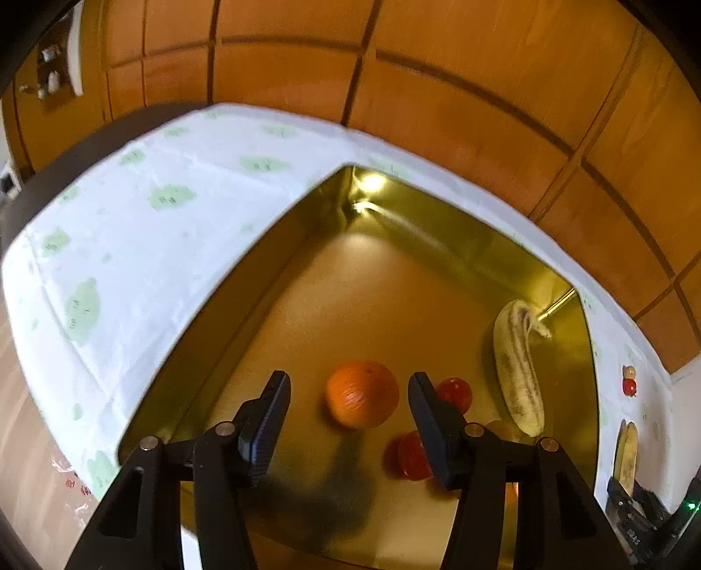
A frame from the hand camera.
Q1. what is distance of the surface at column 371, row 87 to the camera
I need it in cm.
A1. 34

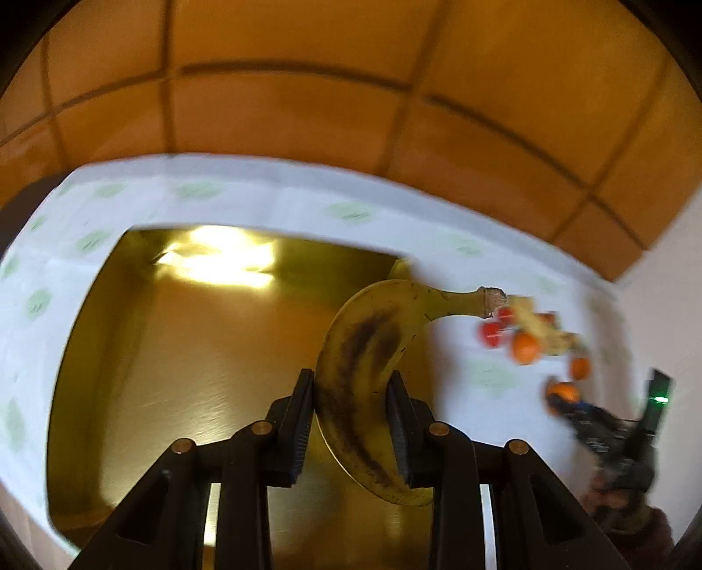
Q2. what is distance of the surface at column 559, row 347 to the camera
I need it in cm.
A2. 27

